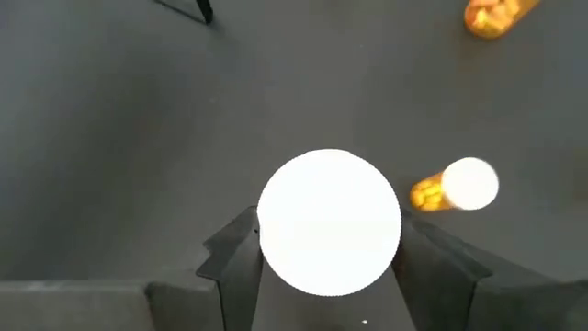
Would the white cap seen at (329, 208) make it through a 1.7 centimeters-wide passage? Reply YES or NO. NO.
